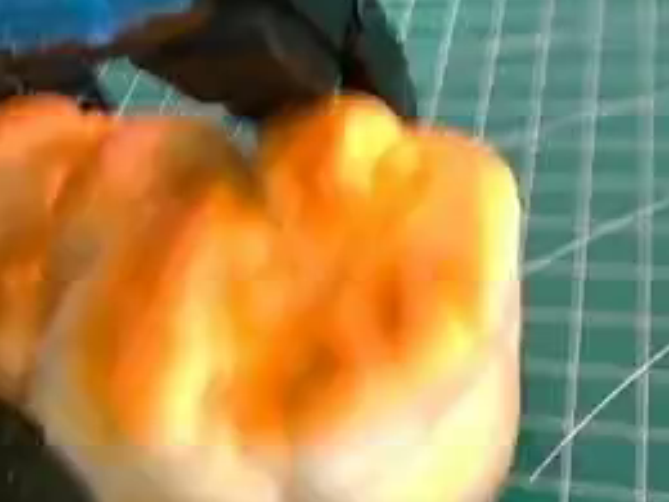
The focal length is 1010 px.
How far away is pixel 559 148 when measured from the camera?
0.188 meters

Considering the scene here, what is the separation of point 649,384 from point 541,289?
2.3 cm

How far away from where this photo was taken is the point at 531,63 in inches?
8.04

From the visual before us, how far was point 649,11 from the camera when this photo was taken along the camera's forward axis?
0.686ft

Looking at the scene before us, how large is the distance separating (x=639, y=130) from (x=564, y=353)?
0.051 m

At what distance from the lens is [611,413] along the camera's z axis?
151mm

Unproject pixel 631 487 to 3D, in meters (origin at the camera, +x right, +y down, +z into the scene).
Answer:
(0.039, 0.032, 0.143)

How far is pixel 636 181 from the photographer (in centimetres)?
17.9

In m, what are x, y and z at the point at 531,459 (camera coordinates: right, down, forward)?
(0.027, 0.029, 0.148)

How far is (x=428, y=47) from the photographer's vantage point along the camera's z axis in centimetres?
21.3

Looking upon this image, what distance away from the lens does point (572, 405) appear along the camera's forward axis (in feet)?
0.500

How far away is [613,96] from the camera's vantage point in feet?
0.637

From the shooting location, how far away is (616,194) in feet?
0.584

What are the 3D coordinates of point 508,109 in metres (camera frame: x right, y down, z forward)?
(0.032, -0.027, 0.197)
